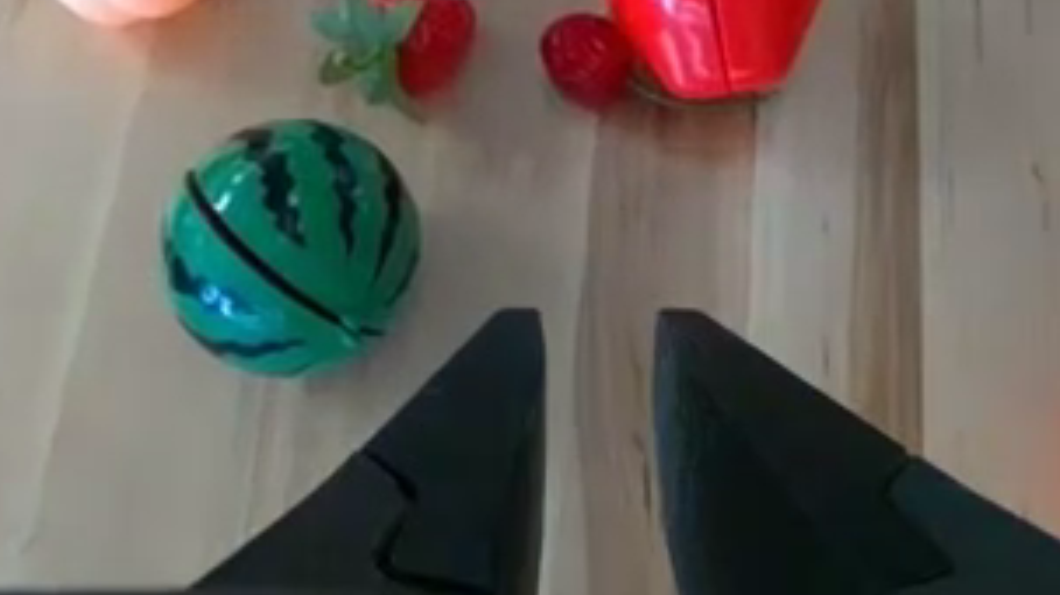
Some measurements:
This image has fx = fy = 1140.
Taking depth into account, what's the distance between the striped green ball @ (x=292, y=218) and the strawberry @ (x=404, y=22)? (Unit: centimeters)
~7.5 centimeters.
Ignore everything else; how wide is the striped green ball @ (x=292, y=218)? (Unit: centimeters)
~5.5 centimeters.
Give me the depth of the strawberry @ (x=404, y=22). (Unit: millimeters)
~304 millimeters.
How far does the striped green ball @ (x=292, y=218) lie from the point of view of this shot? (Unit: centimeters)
~25.2 centimeters.
